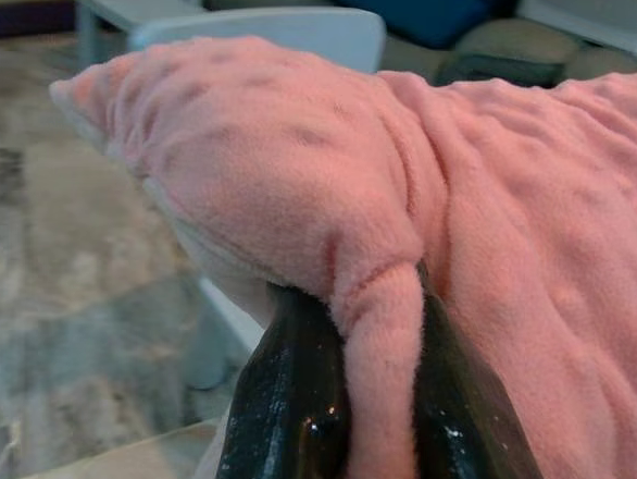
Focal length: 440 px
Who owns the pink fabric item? The photo can't tell me that.
Give me the direct distance from the spot at pixel <379, 148> to the pillow at <383, 309>. (Unit: centimeters) about 3.7 cm
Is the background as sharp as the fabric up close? No, the background is noticeably blurrier than the fabric in front.
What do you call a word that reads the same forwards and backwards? A palindrome
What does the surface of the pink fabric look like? It looks soft and fuzzy, with raised bumps across it.
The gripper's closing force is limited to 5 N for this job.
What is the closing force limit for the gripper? 5 N
